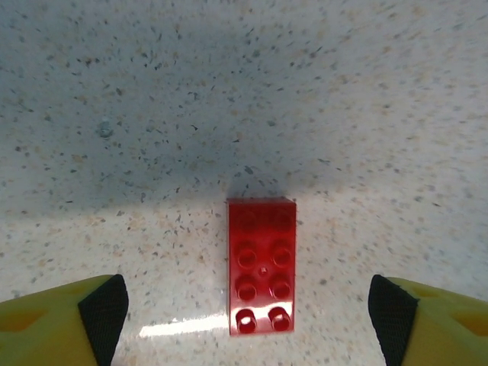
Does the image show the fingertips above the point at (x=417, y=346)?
Yep.
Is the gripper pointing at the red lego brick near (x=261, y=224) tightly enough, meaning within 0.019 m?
Yep
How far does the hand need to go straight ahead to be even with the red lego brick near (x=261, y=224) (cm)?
Measured along the approach axis, the fingertips are short of the red lego brick near (x=261, y=224) by 4.5 cm.
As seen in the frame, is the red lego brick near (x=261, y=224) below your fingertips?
Nope.
